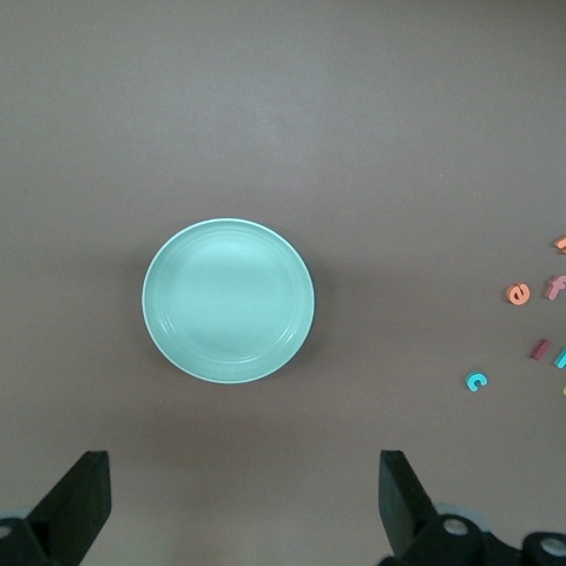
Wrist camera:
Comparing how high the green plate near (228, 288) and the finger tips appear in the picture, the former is higher.
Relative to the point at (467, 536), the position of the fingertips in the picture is higher.
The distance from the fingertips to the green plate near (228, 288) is 38.6 cm.
